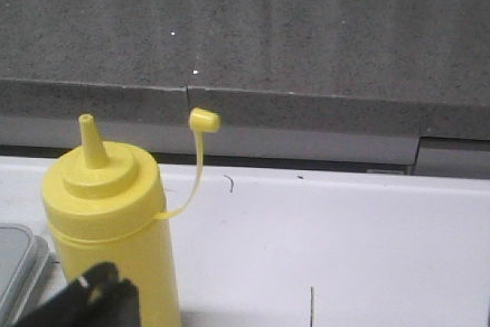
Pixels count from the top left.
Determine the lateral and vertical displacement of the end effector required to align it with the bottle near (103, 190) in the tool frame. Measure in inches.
The gripper should go 4.1 in left and 1.9 in down.

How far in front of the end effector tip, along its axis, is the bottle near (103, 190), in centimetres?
15.4 cm from the fingertips.

